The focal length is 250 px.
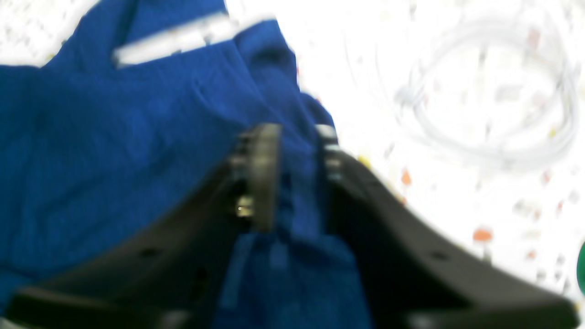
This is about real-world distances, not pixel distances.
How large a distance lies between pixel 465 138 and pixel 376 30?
108 millimetres

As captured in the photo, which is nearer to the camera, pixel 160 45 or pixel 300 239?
pixel 300 239

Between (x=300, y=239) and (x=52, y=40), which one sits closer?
(x=300, y=239)

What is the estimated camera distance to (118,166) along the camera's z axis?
0.190 m

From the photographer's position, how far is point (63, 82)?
20.2 centimetres

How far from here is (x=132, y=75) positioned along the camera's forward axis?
19.8 cm

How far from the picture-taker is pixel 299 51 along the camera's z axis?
200mm

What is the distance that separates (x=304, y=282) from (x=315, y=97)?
5.10 inches

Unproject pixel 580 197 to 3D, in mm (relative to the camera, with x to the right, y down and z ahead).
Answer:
(198, 23, 168)

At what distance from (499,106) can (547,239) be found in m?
0.096

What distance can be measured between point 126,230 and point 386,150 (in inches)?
7.83

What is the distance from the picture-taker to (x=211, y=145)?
17.2cm

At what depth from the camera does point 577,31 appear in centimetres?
19.1

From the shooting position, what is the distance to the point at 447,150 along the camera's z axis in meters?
0.179

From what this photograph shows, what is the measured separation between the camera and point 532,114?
180 mm

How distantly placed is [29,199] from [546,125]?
1.286ft

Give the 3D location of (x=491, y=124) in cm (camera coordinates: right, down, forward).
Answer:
(14.4, -2.9, 18.0)

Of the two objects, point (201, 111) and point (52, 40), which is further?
point (52, 40)

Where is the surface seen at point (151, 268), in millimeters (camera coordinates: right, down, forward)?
(-29, 21, 52)

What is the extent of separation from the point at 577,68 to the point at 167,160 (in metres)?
0.318

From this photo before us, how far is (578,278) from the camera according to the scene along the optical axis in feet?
0.524
